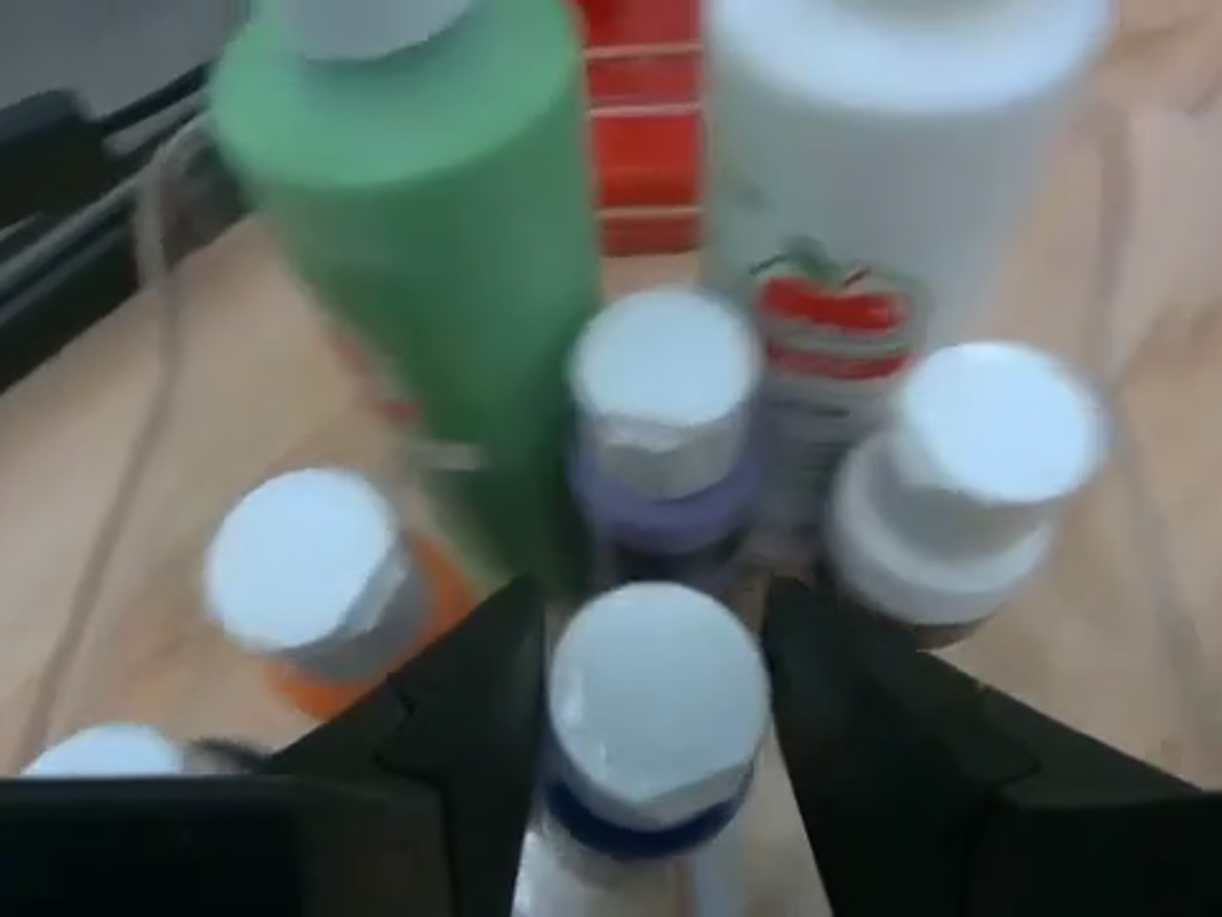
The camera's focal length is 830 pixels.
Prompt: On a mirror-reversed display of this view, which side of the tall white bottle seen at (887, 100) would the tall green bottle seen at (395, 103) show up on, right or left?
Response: Right.

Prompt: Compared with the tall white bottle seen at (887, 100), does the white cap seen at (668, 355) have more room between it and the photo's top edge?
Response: Yes.

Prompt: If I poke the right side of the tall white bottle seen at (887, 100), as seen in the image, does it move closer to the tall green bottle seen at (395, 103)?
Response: Yes.

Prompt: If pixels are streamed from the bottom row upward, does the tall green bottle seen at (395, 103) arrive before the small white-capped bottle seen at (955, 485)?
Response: No.

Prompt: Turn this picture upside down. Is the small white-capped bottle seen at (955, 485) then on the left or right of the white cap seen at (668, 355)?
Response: Left.

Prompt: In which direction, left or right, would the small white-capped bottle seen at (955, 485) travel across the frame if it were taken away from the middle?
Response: Right.

